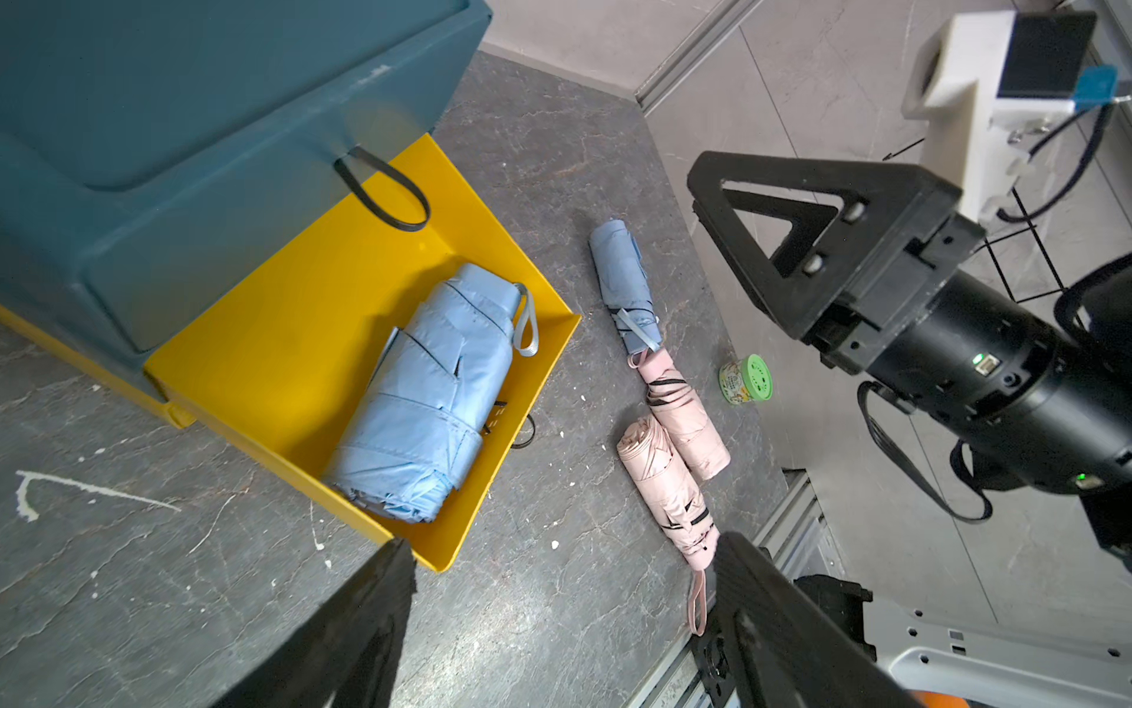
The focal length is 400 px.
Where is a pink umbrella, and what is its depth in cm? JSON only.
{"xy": [674, 399], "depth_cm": 49.9}
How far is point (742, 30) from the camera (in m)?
0.672
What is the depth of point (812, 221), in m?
0.159
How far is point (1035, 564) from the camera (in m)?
0.535
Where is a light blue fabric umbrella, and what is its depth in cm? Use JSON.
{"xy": [402, 458], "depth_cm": 20.8}
